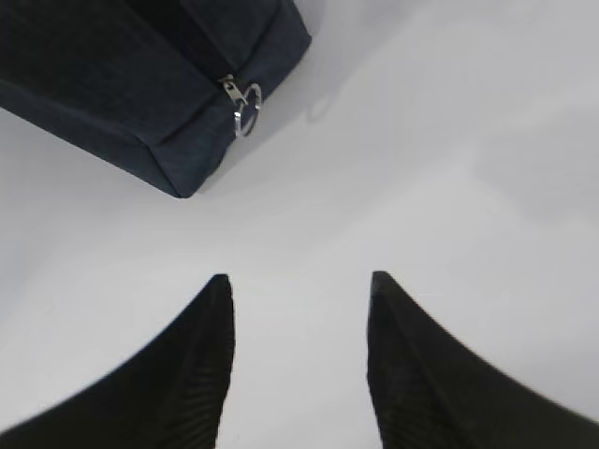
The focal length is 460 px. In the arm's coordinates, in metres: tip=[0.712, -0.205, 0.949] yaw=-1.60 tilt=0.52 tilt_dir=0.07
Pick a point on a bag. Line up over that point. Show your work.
Bag: at (151, 84)
Spot straight below the gripper: (307, 272)
Error right in the picture ≈ -0.062 m
Error up in the picture ≈ 0.083 m
Picture right, in the arm's axes = (cos(yaw), sin(yaw)) = (cos(-1.60), sin(-1.60)) = (-0.029, -1.000)
Picture up, in the arm's axes = (-sin(yaw), cos(yaw)) = (1.000, -0.029)
Move = error right × picture right + error up × picture up = -0.062 × (-0.029, -1.000) + 0.083 × (1.000, -0.029) = (0.085, 0.060) m
Target = tip + move = (0.712, -0.205) + (0.085, 0.060) = (0.797, -0.145) m
Length of the move = √(0.085² + 0.060²) = 0.104 m
Lined up to begin with (within 0.02 m)? 0.104 ≥ 0.02, so no
